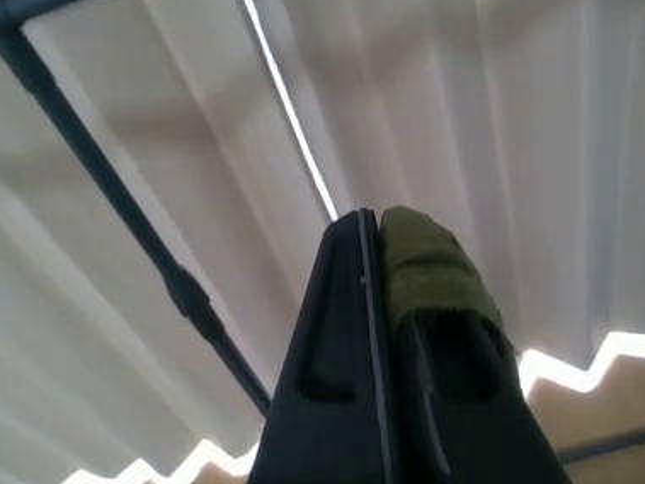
Input: Does the gap between the lens and the spot at (257, 171) exceed 30 cm?
Output: yes
Input: For the spot at (211, 474) and the spot at (324, 144), whose distance to the camera is larger? Reply in plain English.
Output: Ranking the spot at (211, 474) and the spot at (324, 144) by depth, the farther comes out as the spot at (211, 474).
Input: which is nearer, the spot at (393, 65) or the spot at (133, 425)
Reply in plain English.
Output: Out of the spot at (393, 65) and the spot at (133, 425), closest to the camera is the spot at (393, 65).
Input: Figure out whether the spot at (140, 447) or the spot at (519, 130) is nearer the camera. Reply in plain English.
Output: Of the spot at (519, 130) and the spot at (140, 447), the lower depth value goes to the spot at (519, 130).
Input: Measure the straight-line distance from the spot at (393, 65) to the spot at (324, 144). I need it in cm. Reply in plain English.
Output: Measured point to point, the spot at (393, 65) and the spot at (324, 144) are 14.8 cm apart.
Input: Using depth, how far is the spot at (140, 447) from the spot at (211, 474)? I need it in cm. Reply in plain English.
Output: The Euclidean distance from the spot at (140, 447) to the spot at (211, 474) measures 19.0 cm.
Input: Quick check: how far is the spot at (133, 425) from the spot at (257, 171)? I need it in cm. Reply in plain English.
Output: A straight line from the spot at (133, 425) to the spot at (257, 171) would be 75.1 cm long.
